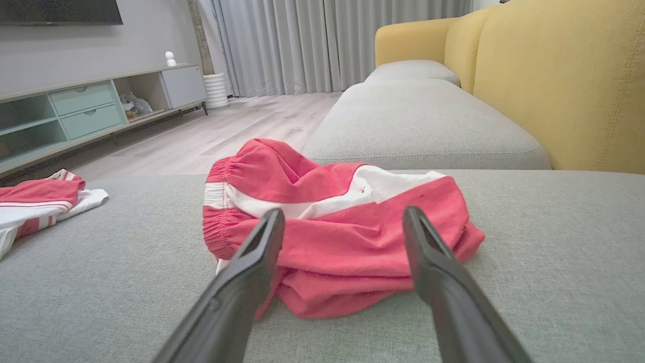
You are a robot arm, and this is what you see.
Question: In three-dimensional space, how far apart are the spot at pixel (431, 340) and the spot at pixel (491, 155)?
1) 0.531 metres 2) 1.046 metres
Answer: 1) 0.531 metres

Question: what is distance of the low drawer cabinet at pixel (83, 111) to the camera
1) 1.956 metres 2) 1.158 metres 3) 3.306 metres 4) 0.685 metres
Answer: 1) 1.956 metres

Question: Looking at this photo, what's the depth of the spot at pixel (430, 143)?
1) 0.637 metres 2) 0.310 metres
Answer: 1) 0.637 metres

Question: Of the spot at pixel (46, 312) and the spot at pixel (431, 340), is the latter farther from the camera?
1) No 2) Yes
Answer: 1) No

Question: What's the depth to the spot at pixel (533, 121)?
1) 0.719 metres 2) 1.210 metres
Answer: 1) 0.719 metres

Question: Depth reading at the spot at pixel (139, 359)?
1) 0.205 metres 2) 0.302 metres 3) 0.139 metres 4) 0.094 metres
Answer: 1) 0.205 metres

